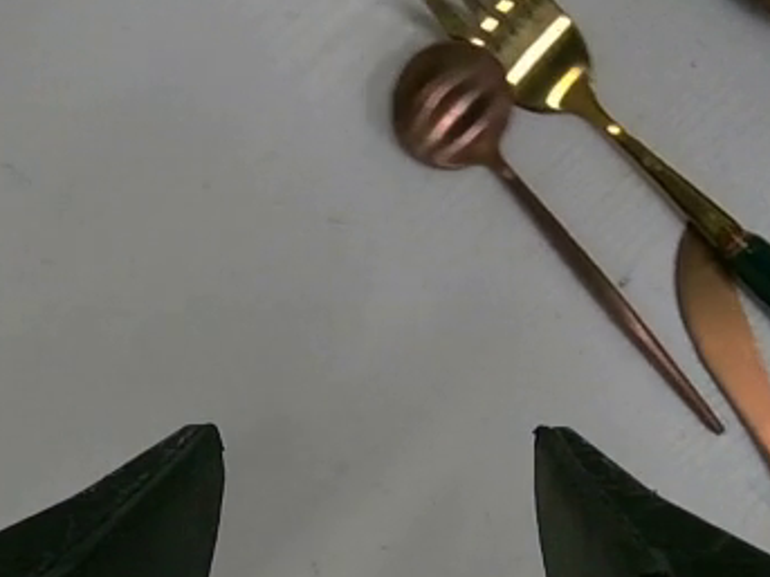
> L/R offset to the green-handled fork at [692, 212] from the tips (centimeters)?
Looks like 7.7 cm to the right.
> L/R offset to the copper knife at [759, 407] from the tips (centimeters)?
Looks like 9.8 cm to the right.
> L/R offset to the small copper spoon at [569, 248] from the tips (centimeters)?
Looks like 4.7 cm to the right.
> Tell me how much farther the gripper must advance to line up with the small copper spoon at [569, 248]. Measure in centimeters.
About 7.6 cm, forward only.
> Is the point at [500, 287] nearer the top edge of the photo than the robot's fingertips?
Yes.
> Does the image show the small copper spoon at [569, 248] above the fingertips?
Yes.
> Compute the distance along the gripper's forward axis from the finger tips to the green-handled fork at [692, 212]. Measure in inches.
3.2 in.
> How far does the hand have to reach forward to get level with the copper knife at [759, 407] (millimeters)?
The copper knife at [759, 407]: 50 mm.
